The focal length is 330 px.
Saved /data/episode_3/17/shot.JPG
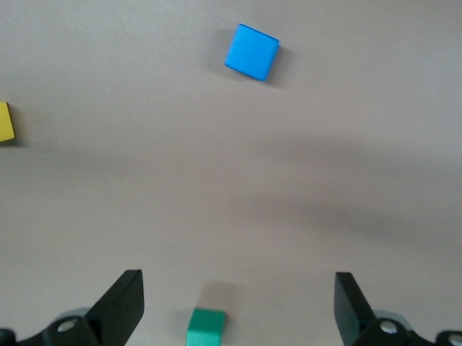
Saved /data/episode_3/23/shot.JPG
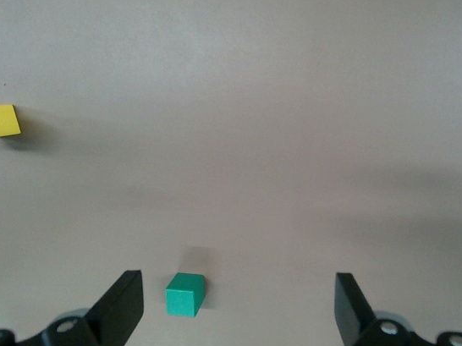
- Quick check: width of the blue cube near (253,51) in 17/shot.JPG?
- 5.3 centimeters
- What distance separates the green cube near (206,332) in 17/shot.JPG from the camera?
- 47.2 centimeters
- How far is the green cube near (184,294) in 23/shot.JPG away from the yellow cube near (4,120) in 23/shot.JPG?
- 40.6 centimeters
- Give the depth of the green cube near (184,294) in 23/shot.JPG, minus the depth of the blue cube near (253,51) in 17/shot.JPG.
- 15.8 centimeters
